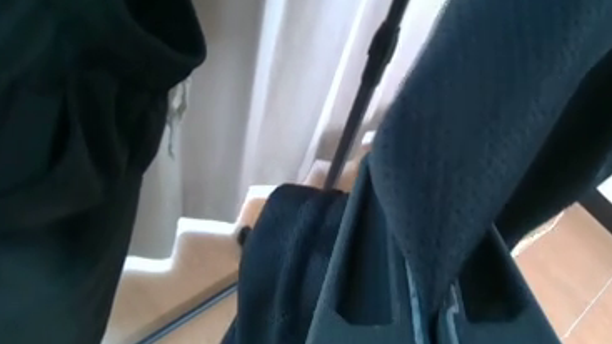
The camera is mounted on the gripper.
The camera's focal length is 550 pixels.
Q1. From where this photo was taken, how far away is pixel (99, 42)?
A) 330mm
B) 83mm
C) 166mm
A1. A

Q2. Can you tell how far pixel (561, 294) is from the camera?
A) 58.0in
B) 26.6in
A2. A

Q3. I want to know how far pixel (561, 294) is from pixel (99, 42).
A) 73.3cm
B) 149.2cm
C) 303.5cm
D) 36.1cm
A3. B

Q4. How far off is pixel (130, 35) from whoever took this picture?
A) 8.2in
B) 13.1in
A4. B

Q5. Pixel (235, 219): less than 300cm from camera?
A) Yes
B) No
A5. A

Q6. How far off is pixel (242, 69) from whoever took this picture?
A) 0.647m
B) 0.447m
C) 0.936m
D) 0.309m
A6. C

